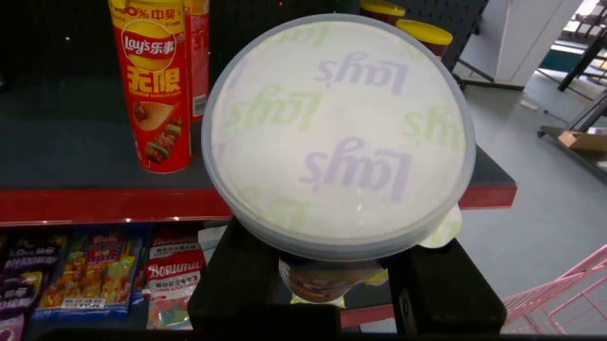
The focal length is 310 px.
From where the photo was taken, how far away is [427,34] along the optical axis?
36.3cm

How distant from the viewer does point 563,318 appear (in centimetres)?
143.7

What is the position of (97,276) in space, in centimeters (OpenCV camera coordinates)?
(-44.1, 22.3, 66.2)

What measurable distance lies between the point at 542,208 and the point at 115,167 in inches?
101.29

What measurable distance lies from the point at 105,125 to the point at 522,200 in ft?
8.17

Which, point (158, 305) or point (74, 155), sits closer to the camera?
point (74, 155)

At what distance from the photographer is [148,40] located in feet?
0.95

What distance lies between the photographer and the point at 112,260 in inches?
27.18

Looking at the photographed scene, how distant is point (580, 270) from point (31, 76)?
3.787ft

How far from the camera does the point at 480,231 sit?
184.6cm

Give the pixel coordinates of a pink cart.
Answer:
[569, 303]

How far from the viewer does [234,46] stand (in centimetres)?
59.3

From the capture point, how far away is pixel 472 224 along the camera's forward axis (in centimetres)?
187.6

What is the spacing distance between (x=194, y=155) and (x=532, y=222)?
7.555 ft

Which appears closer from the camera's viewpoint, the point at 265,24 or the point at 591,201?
the point at 265,24

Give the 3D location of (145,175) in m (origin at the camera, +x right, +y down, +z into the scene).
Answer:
(-0.196, 0.004, 0.385)

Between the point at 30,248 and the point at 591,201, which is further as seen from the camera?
the point at 591,201

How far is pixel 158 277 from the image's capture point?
0.68 meters
